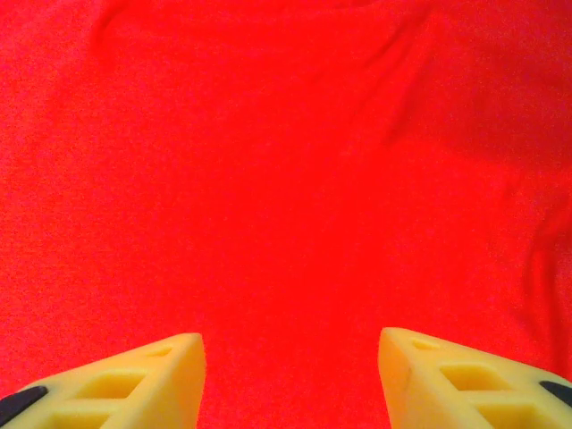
1. How far ahead of your fingertips is the red cloth seen at (x=282, y=179), counting only the way the gripper faces?
14.8 cm.
2. lateral offset of the red cloth seen at (x=282, y=179) from the gripper fingers?
0.3 cm left.
